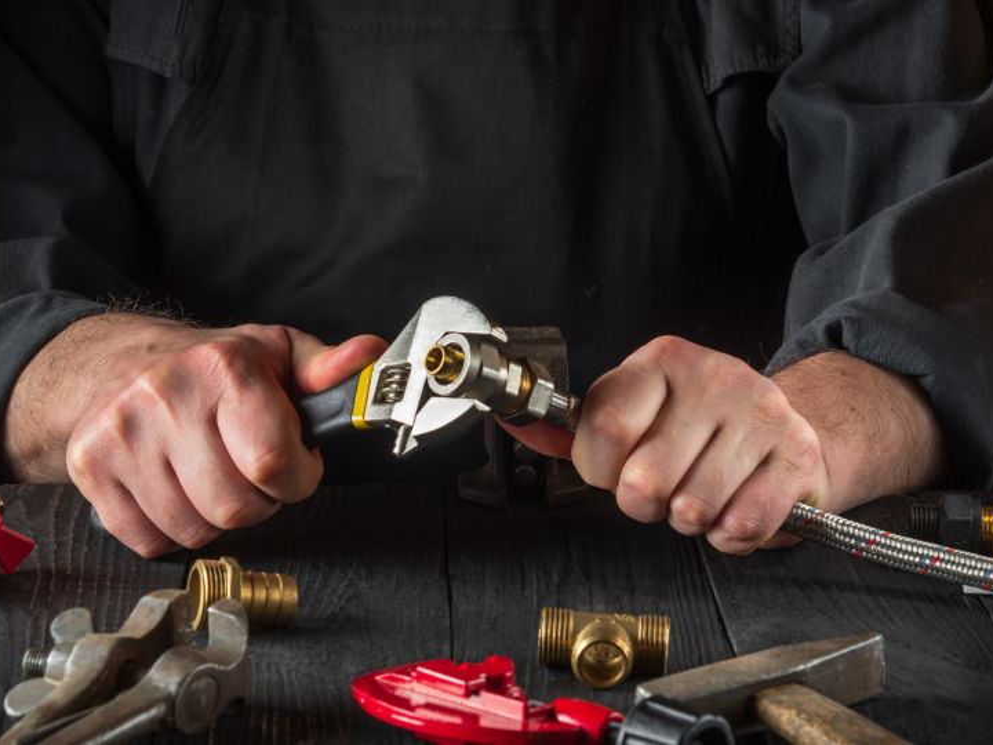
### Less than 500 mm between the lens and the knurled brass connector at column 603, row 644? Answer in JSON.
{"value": false}

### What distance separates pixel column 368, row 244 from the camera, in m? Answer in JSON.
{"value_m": 1.287}

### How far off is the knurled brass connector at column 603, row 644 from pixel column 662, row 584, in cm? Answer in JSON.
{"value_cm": 10.9}

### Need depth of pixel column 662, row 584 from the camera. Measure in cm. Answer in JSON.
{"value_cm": 99.3}

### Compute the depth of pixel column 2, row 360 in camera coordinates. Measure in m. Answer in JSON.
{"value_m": 1.125}

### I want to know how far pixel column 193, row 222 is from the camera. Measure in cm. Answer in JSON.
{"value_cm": 130.4}

